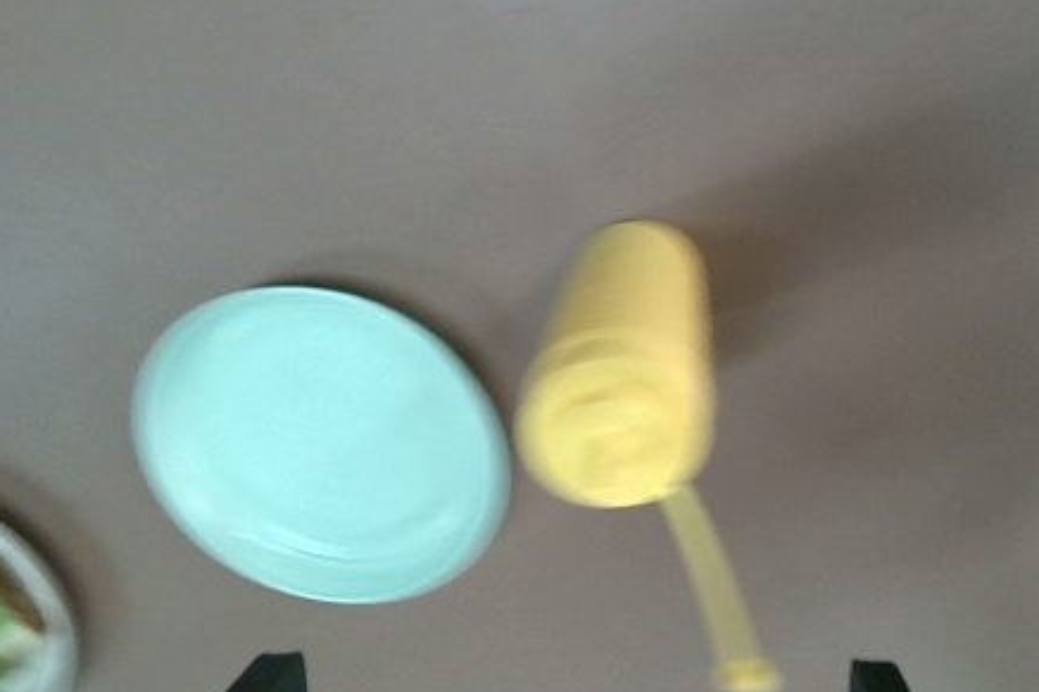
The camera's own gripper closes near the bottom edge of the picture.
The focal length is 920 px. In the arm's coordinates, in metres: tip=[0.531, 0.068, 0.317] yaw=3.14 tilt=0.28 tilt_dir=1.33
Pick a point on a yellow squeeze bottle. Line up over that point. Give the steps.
Yellow squeeze bottle: pixel (612, 422)
Where the gripper would land: (660, 231)
Gap right in the image ≈ -0.011 m
Gap up in the image ≈ -0.029 m
Image right, in the arm's axes = (cos(yaw), sin(yaw)) = (cos(3.14), sin(3.14)) = (-1.000, 0.002)
Image up, in the arm's axes = (-sin(yaw), cos(yaw)) = (-0.002, -1.000)
Move = gap right * image right + gap up * image up = -0.011 * (-1.000, 0.002) + (-0.029) * (-0.002, -1.000) = (0.011, 0.029) m
Goal = tip + move = (0.531, 0.068) + (0.011, 0.029) = (0.542, 0.097) m
Distance to move = sqrt(0.011^2 + 0.029^2) = 0.031 m
Lined up already (within 0.02 m)? 0.031 >= 0.02, so no
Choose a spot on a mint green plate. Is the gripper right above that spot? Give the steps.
Mint green plate: pixel (322, 445)
Where the gripper would land: (660, 231)
Gap right in the image ≈ -0.194 m
Gap up in the image ≈ -0.132 m
Image right, in the arm's axes = (cos(yaw), sin(yaw)) = (cos(3.14), sin(3.14)) = (-1.000, 0.002)
Image up, in the arm's axes = (-sin(yaw), cos(yaw)) = (-0.002, -1.000)
Move = gap right * image right + gap up * image up = -0.194 * (-1.000, 0.002) + (-0.132) * (-0.002, -1.000) = (0.194, 0.132) m
Goal = tip + move = (0.531, 0.068) + (0.194, 0.132) = (0.725, 0.200) m
Distance to move = sqrt(0.194^2 + 0.132^2) = 0.235 m
Lined up (within 0.02 m)? 0.235 >= 0.02, so no
